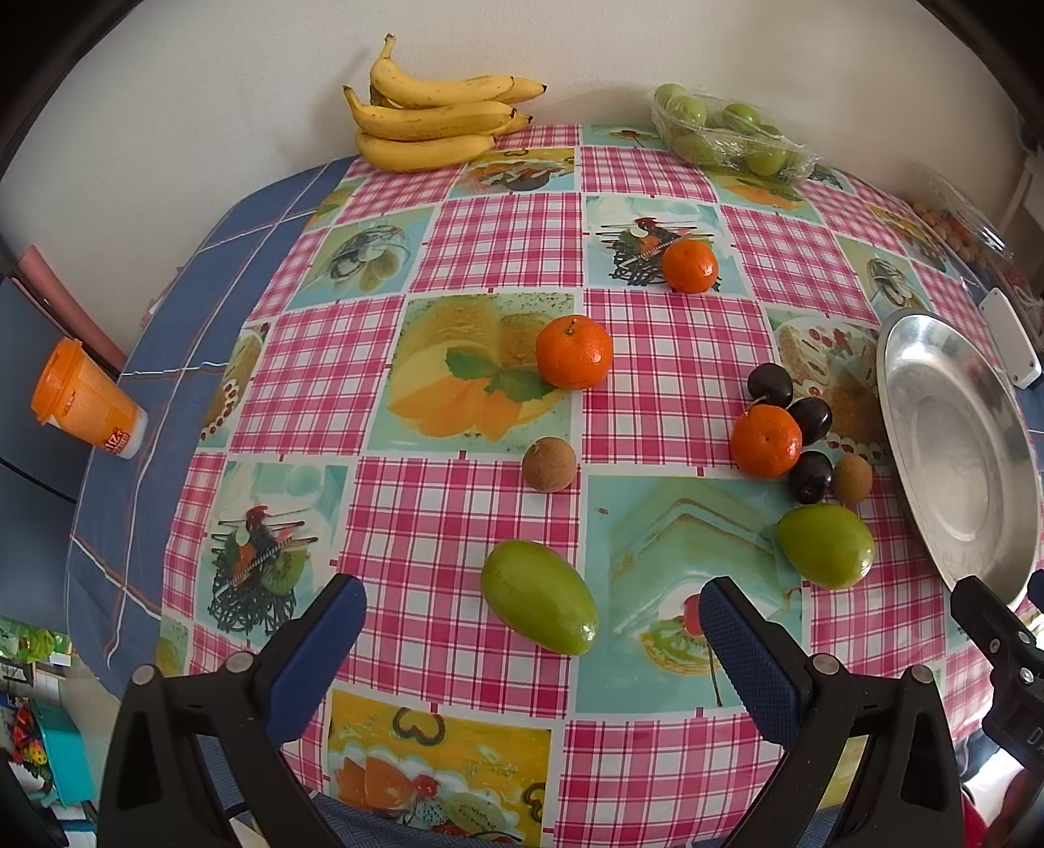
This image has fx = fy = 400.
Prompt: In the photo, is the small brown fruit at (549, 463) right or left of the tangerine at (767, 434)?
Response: Left.

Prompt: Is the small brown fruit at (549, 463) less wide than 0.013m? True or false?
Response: False.

